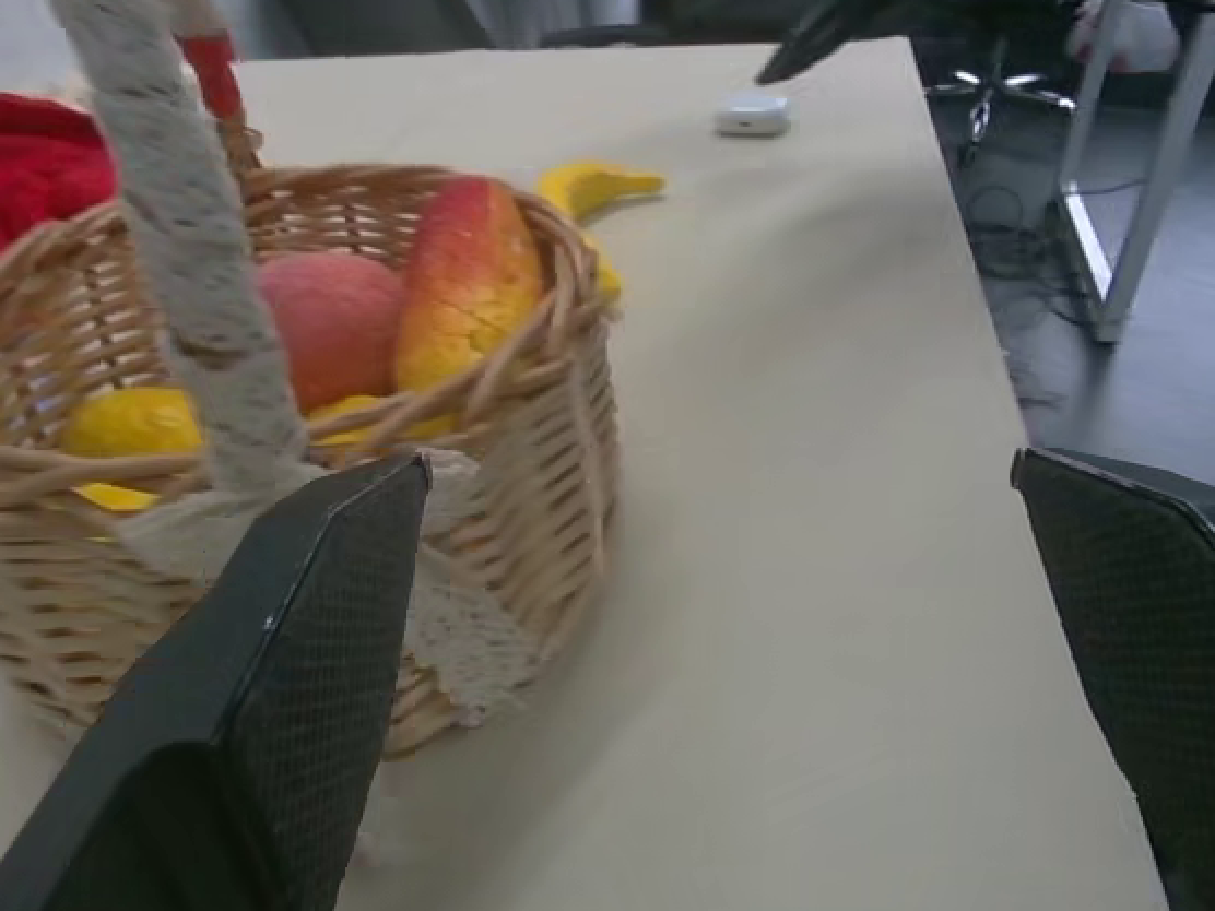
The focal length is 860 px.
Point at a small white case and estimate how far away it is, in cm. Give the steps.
Position in the image: (750, 110)
Edge pixels: (717, 113), (789, 113)
Size in the image = 789 − 717 = 72 px
Physical size ≈ 5.0 cm
Distance = focal length × physical size / size in the image = 860 × 5.0 / 72 = 59.7 cm
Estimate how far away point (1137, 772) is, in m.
0.078
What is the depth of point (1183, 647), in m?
0.072
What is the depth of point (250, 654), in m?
0.060
